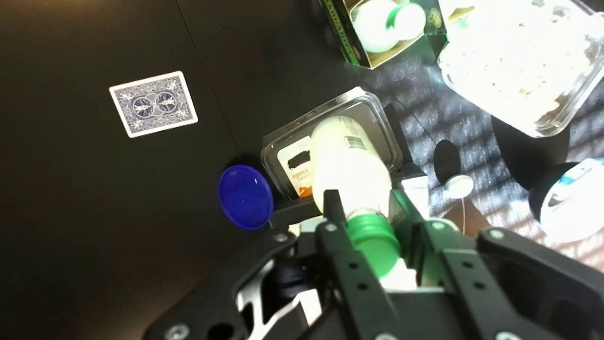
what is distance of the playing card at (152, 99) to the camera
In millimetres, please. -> 425 millimetres
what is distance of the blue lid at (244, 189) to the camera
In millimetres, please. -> 472 millimetres
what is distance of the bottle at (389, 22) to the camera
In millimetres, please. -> 279 millimetres
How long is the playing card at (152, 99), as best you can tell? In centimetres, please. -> 9.0 centimetres
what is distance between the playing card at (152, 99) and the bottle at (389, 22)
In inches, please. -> 11.6 inches
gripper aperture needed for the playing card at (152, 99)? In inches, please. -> 2.5 inches
